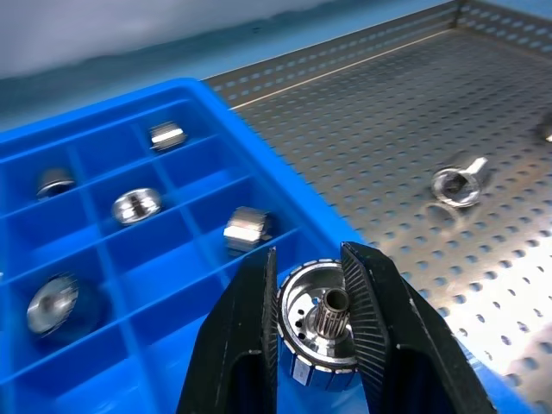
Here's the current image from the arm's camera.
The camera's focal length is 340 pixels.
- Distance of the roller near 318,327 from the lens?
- 109 millimetres.
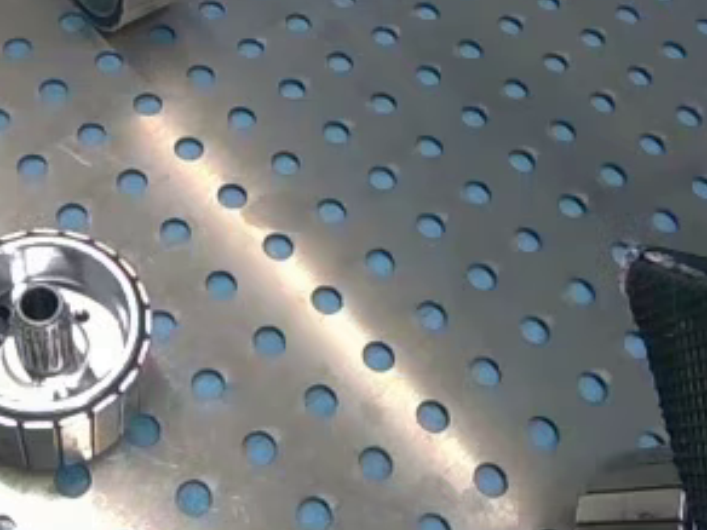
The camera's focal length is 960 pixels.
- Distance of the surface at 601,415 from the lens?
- 217 millimetres.
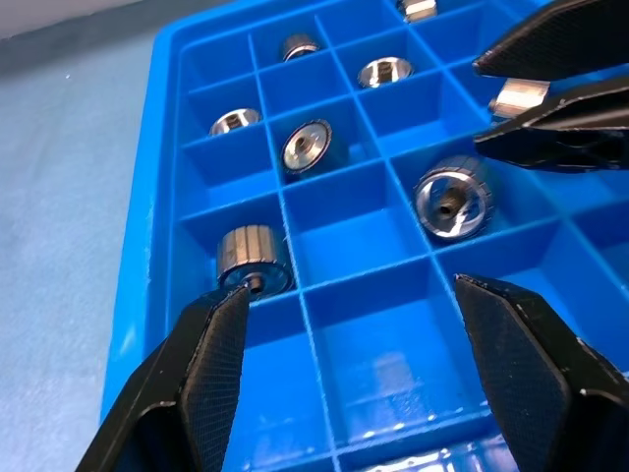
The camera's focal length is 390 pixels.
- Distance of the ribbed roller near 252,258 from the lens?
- 162 millimetres.
